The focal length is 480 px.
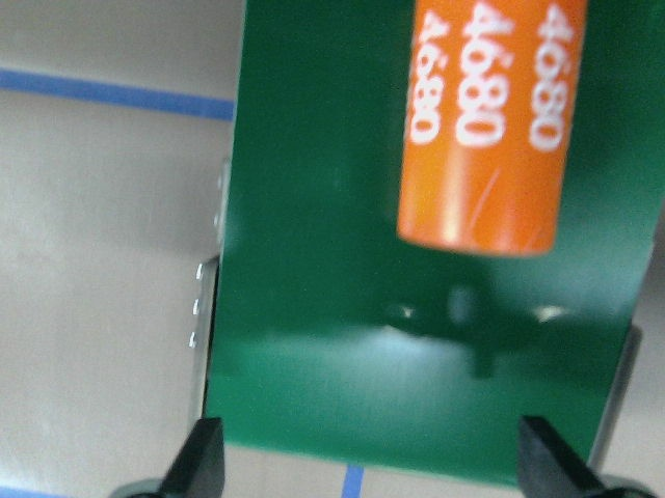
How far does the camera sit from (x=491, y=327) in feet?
0.575

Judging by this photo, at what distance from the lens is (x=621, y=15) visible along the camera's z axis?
0.153m

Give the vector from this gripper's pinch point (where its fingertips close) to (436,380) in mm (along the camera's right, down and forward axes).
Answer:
(26, -9, 20)

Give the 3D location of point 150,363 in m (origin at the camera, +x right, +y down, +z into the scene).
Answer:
(-0.103, 0.063, 0.264)

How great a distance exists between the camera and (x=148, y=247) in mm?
251

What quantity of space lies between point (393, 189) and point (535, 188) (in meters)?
0.047

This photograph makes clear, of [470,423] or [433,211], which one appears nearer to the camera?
[433,211]

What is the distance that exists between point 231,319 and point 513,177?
0.356 ft

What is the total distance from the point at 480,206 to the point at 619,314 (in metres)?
0.079

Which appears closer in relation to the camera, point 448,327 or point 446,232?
point 446,232

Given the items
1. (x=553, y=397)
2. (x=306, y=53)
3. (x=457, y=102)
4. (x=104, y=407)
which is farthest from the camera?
(x=104, y=407)

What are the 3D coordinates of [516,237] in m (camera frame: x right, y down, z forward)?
(0.052, -0.003, 0.139)

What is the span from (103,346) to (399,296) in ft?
0.587

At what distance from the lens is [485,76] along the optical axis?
131 millimetres

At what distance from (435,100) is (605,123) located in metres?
0.064

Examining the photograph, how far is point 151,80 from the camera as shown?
9.25 inches

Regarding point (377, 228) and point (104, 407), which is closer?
point (377, 228)

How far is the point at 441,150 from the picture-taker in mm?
139

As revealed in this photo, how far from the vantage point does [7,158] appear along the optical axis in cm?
24.5

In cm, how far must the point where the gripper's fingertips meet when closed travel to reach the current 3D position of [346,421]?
2.7

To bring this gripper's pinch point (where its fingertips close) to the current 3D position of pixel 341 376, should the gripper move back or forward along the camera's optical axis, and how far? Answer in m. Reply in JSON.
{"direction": "forward", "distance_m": 0.021}

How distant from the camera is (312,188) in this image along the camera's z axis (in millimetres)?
168

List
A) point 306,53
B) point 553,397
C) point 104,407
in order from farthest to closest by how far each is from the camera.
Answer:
point 104,407 → point 553,397 → point 306,53

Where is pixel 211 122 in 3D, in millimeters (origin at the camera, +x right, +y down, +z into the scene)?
(-62, -62, 238)

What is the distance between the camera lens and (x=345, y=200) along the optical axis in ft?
0.551

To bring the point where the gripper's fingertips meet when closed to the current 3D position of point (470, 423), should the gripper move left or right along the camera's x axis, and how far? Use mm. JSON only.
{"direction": "right", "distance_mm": 39}

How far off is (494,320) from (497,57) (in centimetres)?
9.1
